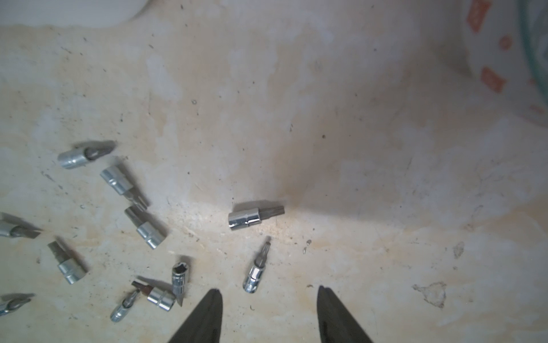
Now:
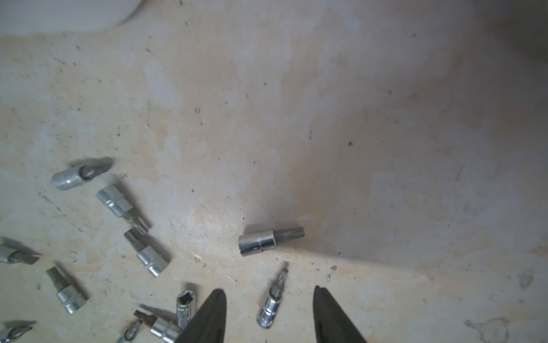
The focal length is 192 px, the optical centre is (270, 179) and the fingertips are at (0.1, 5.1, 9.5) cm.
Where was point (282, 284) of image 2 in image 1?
[265, 255]
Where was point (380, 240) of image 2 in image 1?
[346, 218]
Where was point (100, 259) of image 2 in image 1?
[100, 234]
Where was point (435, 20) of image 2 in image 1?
[391, 39]
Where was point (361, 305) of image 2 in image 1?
[331, 273]
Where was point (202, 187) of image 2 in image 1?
[197, 170]
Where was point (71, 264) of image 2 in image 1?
[71, 239]
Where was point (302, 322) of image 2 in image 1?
[281, 289]
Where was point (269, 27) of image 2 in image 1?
[257, 34]
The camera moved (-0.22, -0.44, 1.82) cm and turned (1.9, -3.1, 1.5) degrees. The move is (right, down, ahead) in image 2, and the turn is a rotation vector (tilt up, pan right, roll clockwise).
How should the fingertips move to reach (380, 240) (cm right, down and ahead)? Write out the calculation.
Match in image 1: (346, 218)
Lens distortion: small
Without the rotation = (346, 218) rotated by (-1.9, 3.1, -1.5) degrees = (360, 223)
Disparity in x = 360 - 380 = -20 px
Pixels from centre = 360 - 270 = 90 px
Depth = (focal length * move right - pixels from centre * move ahead) / disparity = (192 * (-0.22) - 90 * 1.82) / (-20) = (-42.24 - 163.8) / (-20) = -206.04 / (-20) = 10.3 cm
Right of the camera: about 5.9 cm
Down from the camera: about 3.1 cm
From the fingertips = (right, down, depth) - fingertips = (5.9, 3.1, 10.3) - (0.1, 5.1, 9.5) = (5.8, -2.0, 0.8) cm
Between the fingers? no
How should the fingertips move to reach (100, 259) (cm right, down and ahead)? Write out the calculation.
Match in image 1: (100, 234)
Lens distortion: small
Without the rotation = (100, 234) rotated by (-1.9, 3.1, -1.5) degrees = (118, 243)
Disparity in x = 118 - 100 = 18 px
Pixels from centre = 118 - 270 = -152 px
Depth = (focal length * move right - pixels from centre * move ahead) / disparity = (192 * (-0.22) - (-152) * 1.82) / 18 = (-42.24 - (-276.64)) / 18 = 234.4 / 18 = 13.0 cm
Right of the camera: about -11.5 cm
Down from the camera: about 5.0 cm
From the fingertips = (right, down, depth) - fingertips = (-11.5, 5.0, 13.0) - (0.1, 5.1, 9.5) = (-11.6, -0.1, 3.5) cm
Between the fingers? no
